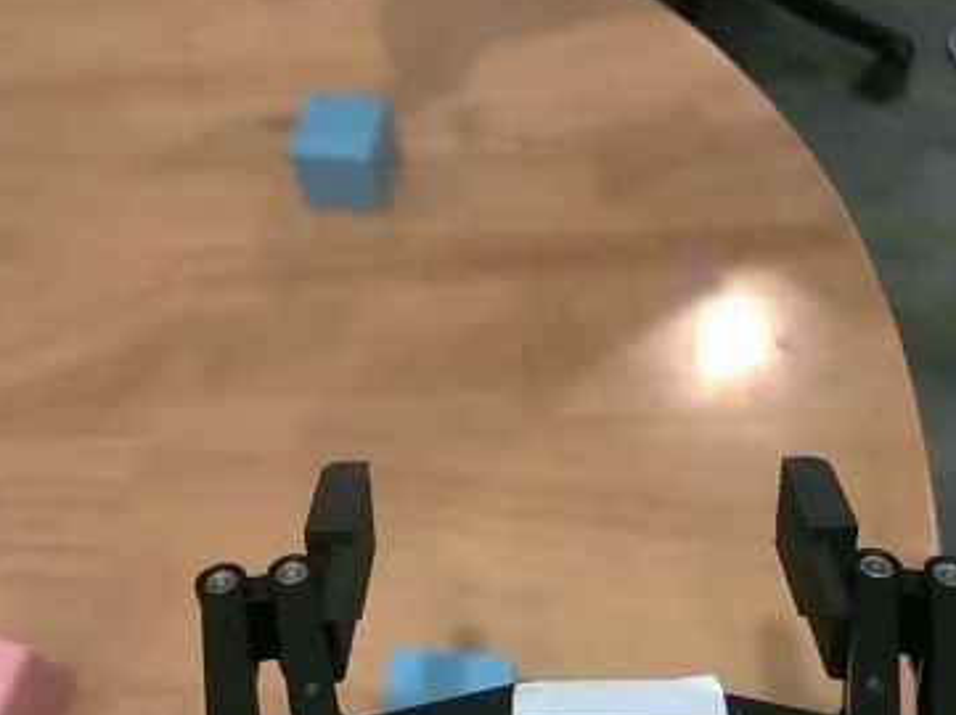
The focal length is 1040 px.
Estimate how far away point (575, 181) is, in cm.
38.2
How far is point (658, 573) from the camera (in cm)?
28.6
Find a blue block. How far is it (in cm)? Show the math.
Position in the image: (348, 157)
Endpoints: (344, 96), (344, 210)
Span in pixels = 210 − 96 = 114 px
Physical span ≈ 4.1 cm
Depth = focal length × physical span ÷ span in pixels = 1040 × 4.1 ÷ 114 = 37.4 cm
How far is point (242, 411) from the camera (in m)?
0.332
